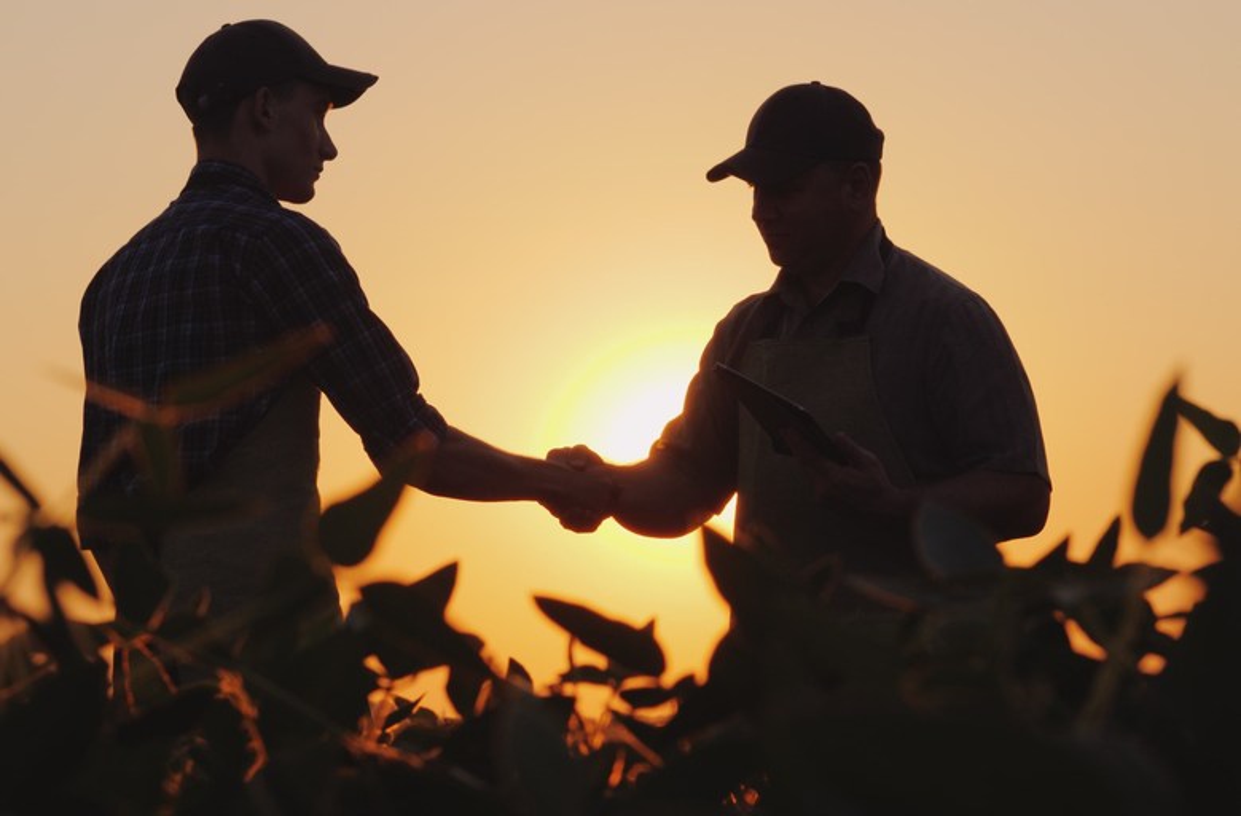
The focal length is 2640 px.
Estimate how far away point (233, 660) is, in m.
1.74
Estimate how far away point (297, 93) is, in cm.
401.2
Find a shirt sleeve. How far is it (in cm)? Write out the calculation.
Position in the image: (354, 341)
Opposite edges: (274, 230), (408, 440)
Span in the image = √((408 − 274)² + (440 − 230)²) = 249 px
Actual span ≈ 36.4 cm
Depth = focal length × actual span ÷ span in the image = 2640 × 36.4 ÷ 249 = 385.9 cm
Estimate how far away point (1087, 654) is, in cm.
177.8
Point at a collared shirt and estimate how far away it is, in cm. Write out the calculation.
Position in the image: (910, 368)
Opposite edges: (693, 378), (1025, 372)
Span in the image = √((1025 − 693)² + (378 − 372)²) = 332 px
Actual span ≈ 50.4 cm
Depth = focal length × actual span ÷ span in the image = 2640 × 50.4 ÷ 332 = 400.8 cm
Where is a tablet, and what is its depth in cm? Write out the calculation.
Position in the image: (778, 413)
Opposite edges: (716, 368), (846, 461)
Span in the image = √((846 − 716)² + (461 − 368)²) = 160 px
Actual span ≈ 21.9 cm
Depth = focal length × actual span ÷ span in the image = 2640 × 21.9 ÷ 160 = 361.3 cm
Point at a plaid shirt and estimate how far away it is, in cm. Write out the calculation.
Position in the image: (238, 311)
Opposite edges: (88, 292), (413, 365)
Span in the image = √((413 − 88)² + (365 − 292)²) = 333 px
Actual span ≈ 47.1 cm
Depth = focal length × actual span ÷ span in the image = 2640 × 47.1 ÷ 333 = 373.4 cm
